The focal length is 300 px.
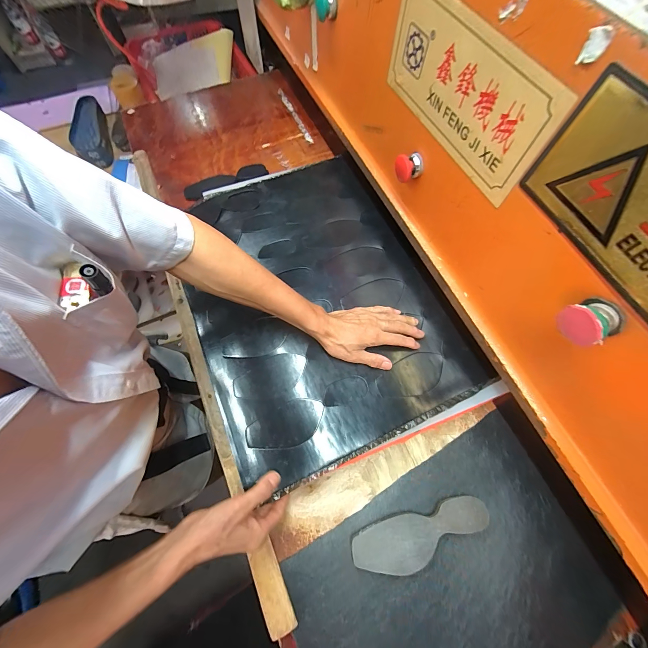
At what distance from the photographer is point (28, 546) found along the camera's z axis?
0.719ft

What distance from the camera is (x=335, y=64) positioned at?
585mm

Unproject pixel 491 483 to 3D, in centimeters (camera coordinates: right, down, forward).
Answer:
(26.6, 25.4, 47.2)

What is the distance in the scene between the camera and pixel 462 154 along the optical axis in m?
0.368

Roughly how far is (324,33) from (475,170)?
1.484 feet

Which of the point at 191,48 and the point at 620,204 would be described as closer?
the point at 620,204

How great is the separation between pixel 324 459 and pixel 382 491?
0.114 meters

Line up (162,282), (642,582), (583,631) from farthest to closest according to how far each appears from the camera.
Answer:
(162,282) → (583,631) → (642,582)

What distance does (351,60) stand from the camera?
0.545 metres

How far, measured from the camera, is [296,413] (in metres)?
0.461

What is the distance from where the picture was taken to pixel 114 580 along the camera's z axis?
320 millimetres

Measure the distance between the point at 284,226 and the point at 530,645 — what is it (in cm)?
74.5

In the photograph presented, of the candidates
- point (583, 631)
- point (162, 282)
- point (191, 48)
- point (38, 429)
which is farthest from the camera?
point (162, 282)

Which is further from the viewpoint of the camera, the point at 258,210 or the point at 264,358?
the point at 258,210

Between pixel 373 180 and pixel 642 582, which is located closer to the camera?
pixel 642 582

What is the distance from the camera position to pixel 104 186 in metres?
0.274

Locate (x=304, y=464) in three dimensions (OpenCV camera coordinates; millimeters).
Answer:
(-29, 206, 436)

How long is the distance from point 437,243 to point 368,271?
0.441ft

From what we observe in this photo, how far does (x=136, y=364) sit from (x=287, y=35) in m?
0.834

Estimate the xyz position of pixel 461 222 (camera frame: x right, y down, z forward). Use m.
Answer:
(0.194, -0.144, 0.419)

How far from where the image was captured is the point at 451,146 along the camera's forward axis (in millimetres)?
382

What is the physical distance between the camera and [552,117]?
0.264 meters

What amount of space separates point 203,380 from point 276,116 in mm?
747
